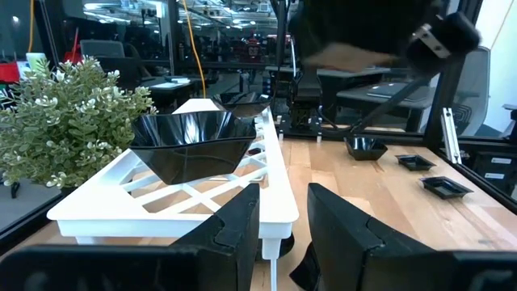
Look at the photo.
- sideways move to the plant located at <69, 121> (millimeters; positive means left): +203
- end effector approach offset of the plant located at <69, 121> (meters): 0.157
